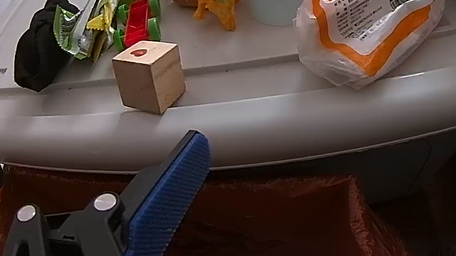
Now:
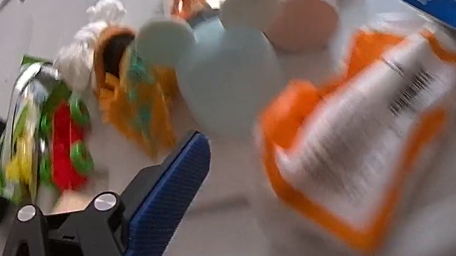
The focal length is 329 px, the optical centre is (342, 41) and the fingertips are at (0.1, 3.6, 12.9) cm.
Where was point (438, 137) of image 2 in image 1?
[421, 30]
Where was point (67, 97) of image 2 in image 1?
out of view
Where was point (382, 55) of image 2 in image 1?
out of view
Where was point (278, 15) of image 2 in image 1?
out of view
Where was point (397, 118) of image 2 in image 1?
[395, 7]
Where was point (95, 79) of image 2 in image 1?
out of view
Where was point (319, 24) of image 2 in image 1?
out of view
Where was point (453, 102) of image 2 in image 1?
[433, 13]
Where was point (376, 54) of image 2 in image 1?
out of view
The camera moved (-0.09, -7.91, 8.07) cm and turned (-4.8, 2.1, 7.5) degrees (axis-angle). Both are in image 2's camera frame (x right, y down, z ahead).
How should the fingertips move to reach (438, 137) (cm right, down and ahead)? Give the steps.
In image 1: (421, 30)
Lens distortion: small
Without the rotation = (421, 30) rotated by (4.8, -2.1, -7.5) degrees = (405, -7)
Disparity in y = -7 - 137 = -144 px
Pixels from centre = -7 - 41 = -48 px
Depth = (focal length * move down - pixels from centre * move ahead) / disparity = (329 * (-7.91) - (-48) * 8.07) / (-144) = (-2602.39 - (-387.36)) / (-144) = -2215.03 / (-144) = 15.4 cm
Right of the camera ≈ 4.7 cm
Down from the camera ≈ 4.8 cm
Offset = (right, down, depth) - fingertips = (4.7, 4.8, 15.4) - (0.1, 3.6, 12.9) = (4.6, 1.2, 2.5) cm
Between the fingers? no
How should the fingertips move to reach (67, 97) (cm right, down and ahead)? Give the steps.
In image 1: out of view, so can't triangulate
Depth ≈ 17.2 cm
Right of the camera ≈ -19.7 cm
Down from the camera ≈ 4.0 cm
Offset = (right, down, depth) - fingertips = (-19.7, 4.0, 17.2) - (0.1, 3.6, 12.9) = (-19.8, 0.4, 4.3) cm
Between the fingers? no
